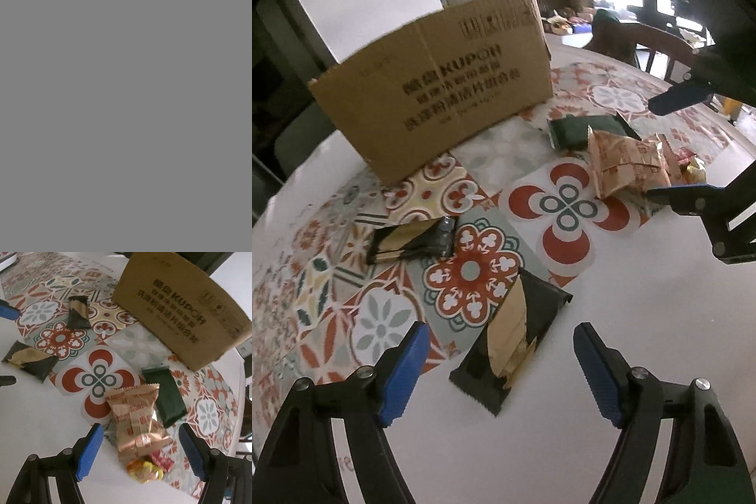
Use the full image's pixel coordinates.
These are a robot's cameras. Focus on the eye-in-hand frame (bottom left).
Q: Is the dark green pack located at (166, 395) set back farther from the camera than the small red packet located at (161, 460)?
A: Yes.
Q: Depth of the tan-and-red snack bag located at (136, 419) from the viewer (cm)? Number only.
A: 13.3
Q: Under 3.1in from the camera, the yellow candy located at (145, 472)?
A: No.
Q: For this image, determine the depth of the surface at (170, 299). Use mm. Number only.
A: 174
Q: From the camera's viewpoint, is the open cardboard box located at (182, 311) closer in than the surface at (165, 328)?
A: Yes.
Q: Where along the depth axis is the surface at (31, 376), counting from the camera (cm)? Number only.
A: 14.1
